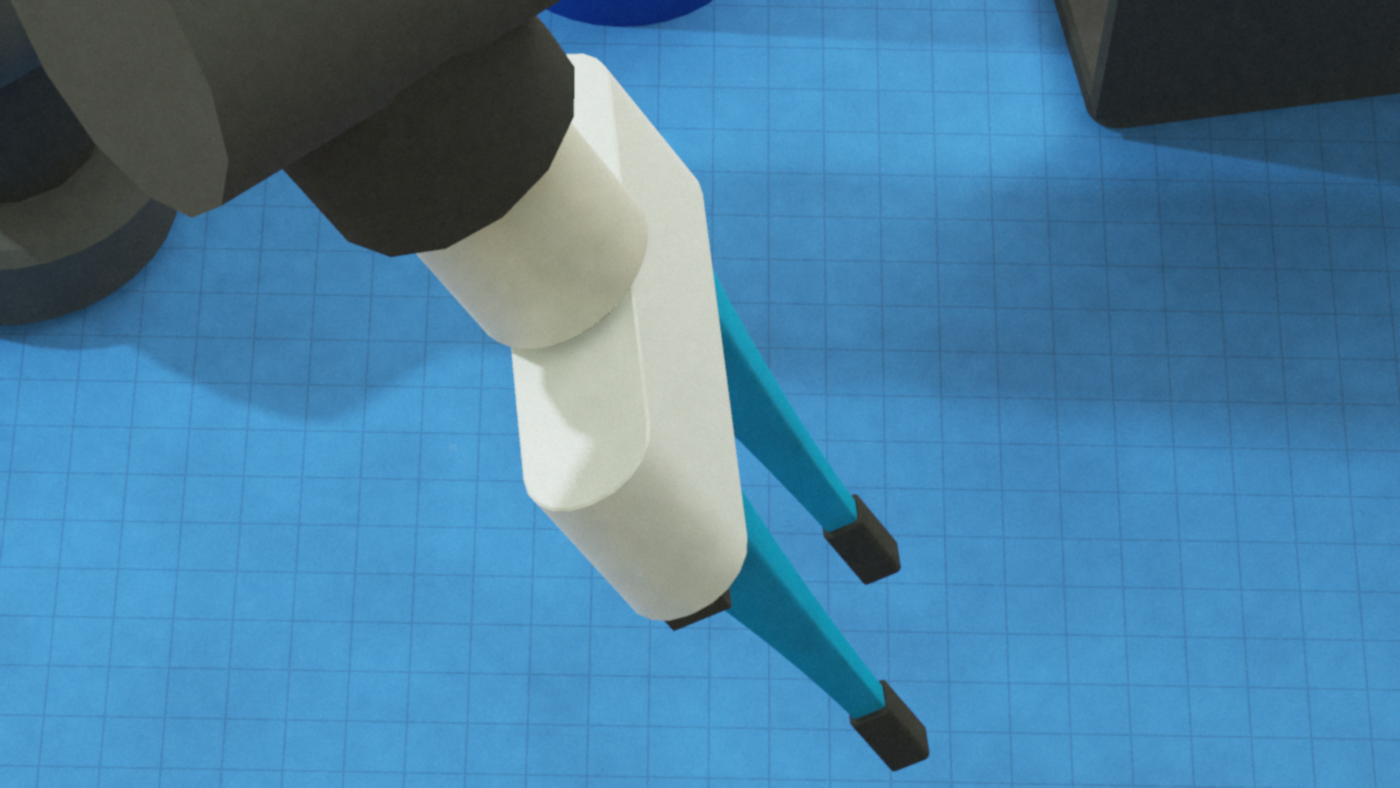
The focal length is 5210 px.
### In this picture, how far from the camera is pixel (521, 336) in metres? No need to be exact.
1.2

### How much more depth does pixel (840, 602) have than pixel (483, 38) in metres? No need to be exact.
0.5

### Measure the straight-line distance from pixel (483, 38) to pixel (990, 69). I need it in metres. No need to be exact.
0.6

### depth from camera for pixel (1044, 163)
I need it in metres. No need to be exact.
1.6

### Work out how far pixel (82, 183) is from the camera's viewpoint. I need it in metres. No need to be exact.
1.6

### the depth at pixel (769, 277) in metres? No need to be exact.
1.6

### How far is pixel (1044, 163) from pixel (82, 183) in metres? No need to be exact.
0.3

